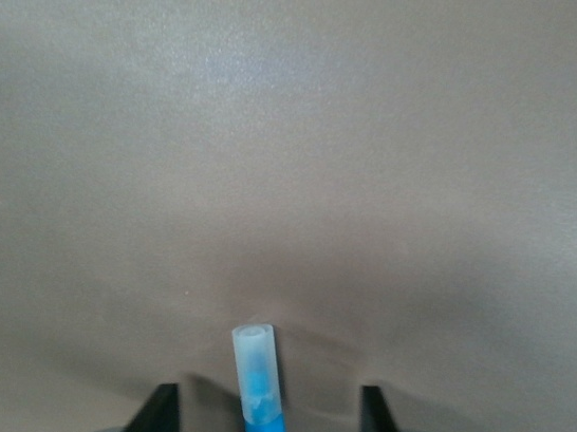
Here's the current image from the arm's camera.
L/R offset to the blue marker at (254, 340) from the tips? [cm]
0.7 centimetres left.
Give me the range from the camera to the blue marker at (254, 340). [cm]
15.5 centimetres.
